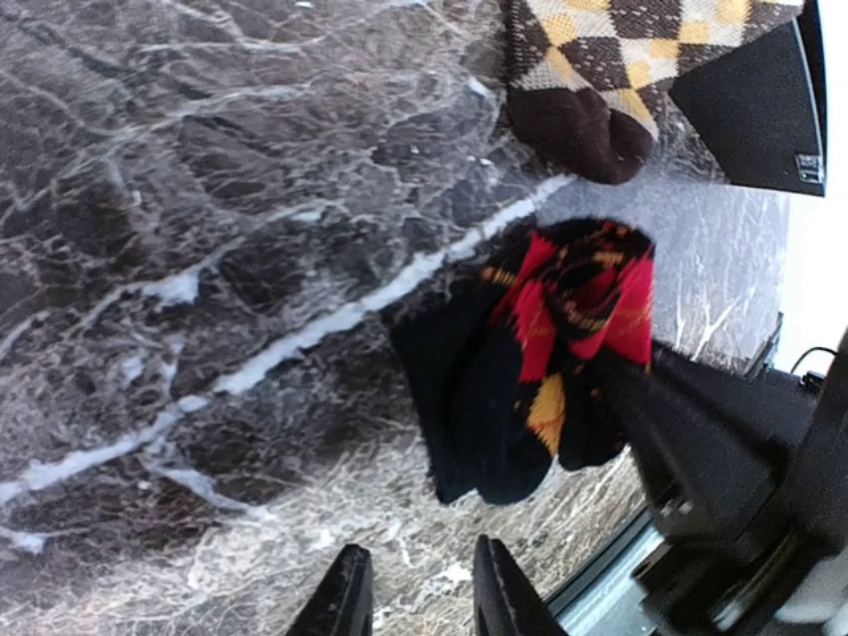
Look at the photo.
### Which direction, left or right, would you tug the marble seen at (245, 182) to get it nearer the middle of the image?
right

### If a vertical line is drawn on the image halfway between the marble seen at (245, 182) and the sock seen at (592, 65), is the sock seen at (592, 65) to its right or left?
right

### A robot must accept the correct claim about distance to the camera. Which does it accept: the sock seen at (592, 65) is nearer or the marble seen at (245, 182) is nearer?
the marble is nearer

